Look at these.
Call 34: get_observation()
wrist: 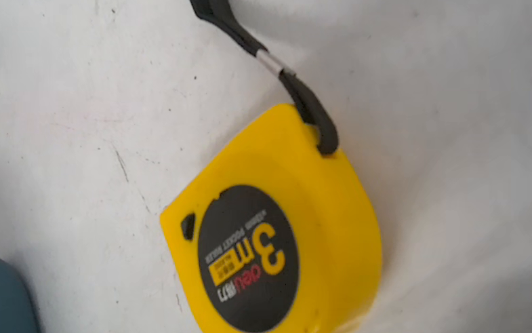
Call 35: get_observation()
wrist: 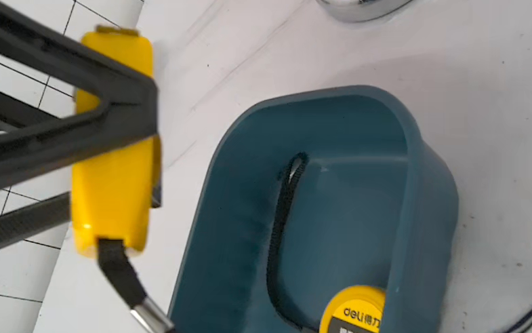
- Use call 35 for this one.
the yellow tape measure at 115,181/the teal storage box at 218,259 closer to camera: the yellow tape measure
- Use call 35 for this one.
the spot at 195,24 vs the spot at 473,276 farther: the spot at 195,24
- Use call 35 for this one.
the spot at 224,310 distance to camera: 32.0 centimeters
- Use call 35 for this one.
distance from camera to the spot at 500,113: 25.6 centimeters
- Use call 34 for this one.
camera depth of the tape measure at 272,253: 10.9 centimeters
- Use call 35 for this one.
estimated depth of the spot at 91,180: 12.6 centimeters
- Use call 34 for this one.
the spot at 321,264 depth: 10.1 centimeters
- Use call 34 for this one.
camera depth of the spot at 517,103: 9.9 centimeters
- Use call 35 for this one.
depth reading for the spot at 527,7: 26.6 centimeters
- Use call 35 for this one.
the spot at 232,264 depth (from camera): 32.5 centimeters
